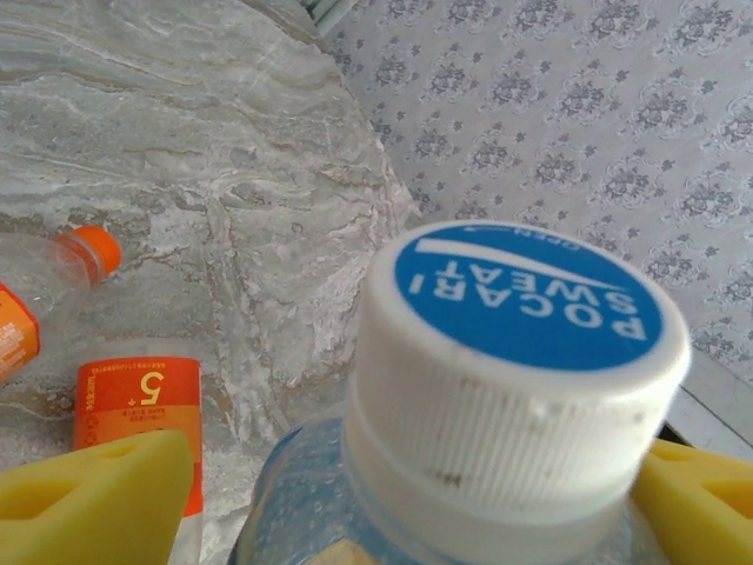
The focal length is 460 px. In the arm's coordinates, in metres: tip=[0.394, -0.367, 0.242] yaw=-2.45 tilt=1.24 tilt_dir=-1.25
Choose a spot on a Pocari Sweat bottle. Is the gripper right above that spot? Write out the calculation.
Pocari Sweat bottle: pixel (518, 389)
Spot straight below the gripper: (52, 547)
Offset right in the picture ≈ -0.028 m (measured parallel to the ground, though from here the point appears right of the landing spot)
Offset up in the picture ≈ -0.008 m (measured parallel to the ground, though from here the point appears above the landing spot)
Picture right, in the arm's axes = (cos(yaw), sin(yaw)) = (cos(-2.45), sin(-2.45)) = (-0.770, -0.638)
Picture up, in the arm's axes = (-sin(yaw), cos(yaw)) = (0.638, -0.770)
Move = offset right × picture right + offset up × picture up = -0.028 × (-0.770, -0.638) + (-0.008) × (0.638, -0.770) = (0.016, 0.024) m
Goal = tip + move = (0.394, -0.367) + (0.016, 0.024) = (0.410, -0.343) m
Distance to move = √(0.016² + 0.024²) = 0.029 m
Lined up (within 0.02 m)? 0.029 ≥ 0.02, so no
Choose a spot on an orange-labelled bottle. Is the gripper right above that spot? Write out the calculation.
Orange-labelled bottle: pixel (139, 412)
Spot straight below the gripper: (52, 547)
Offset right in the picture ≈ 0.000 m
Offset up in the picture ≈ 0.050 m
Picture right, in the arm's axes = (cos(yaw), sin(yaw)) = (cos(-2.45), sin(-2.45)) = (-0.770, -0.638)
Picture up, in the arm's axes = (-sin(yaw), cos(yaw)) = (0.638, -0.770)
Move = offset right × picture right + offset up × picture up = 0.000 × (-0.770, -0.638) + 0.050 × (0.638, -0.770) = (0.032, -0.039) m
Goal = tip + move = (0.394, -0.367) + (0.032, -0.039) = (0.426, -0.406) m
Distance to move = √(0.032² + (-0.039)²) = 0.050 m
Lined up (within 0.02 m)? 0.050 ≥ 0.02, so no
